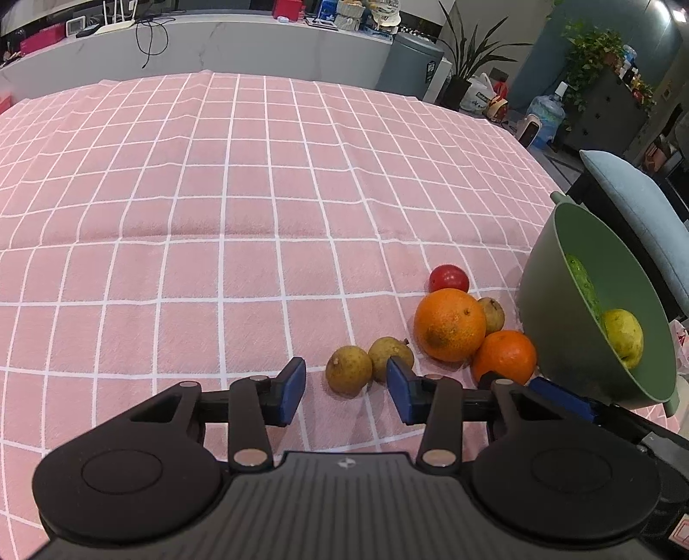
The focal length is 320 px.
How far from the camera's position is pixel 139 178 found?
22.5 cm

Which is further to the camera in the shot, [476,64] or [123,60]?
[476,64]

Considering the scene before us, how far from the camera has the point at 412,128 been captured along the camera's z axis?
405 millimetres

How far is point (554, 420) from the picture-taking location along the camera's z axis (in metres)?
0.066

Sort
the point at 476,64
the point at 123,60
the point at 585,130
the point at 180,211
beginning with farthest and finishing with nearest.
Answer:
the point at 585,130 → the point at 476,64 → the point at 123,60 → the point at 180,211

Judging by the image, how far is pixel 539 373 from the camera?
8.62 inches

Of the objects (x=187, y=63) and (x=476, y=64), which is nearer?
(x=187, y=63)

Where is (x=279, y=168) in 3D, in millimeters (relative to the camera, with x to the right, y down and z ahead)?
(-60, -110, 276)

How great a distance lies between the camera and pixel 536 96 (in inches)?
66.92

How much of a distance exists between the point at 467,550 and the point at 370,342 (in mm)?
167

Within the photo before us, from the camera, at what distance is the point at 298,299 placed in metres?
0.204

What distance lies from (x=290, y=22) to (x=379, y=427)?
66.09 inches

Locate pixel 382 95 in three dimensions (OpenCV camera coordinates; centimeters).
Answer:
(6.2, -31.7, 45.5)

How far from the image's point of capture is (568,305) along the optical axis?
0.172 m

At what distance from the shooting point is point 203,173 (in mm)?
247

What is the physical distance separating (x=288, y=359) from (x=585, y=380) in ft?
0.667

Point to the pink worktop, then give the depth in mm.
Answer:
(172, 194), 224 mm

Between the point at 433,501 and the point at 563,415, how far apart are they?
0.045m
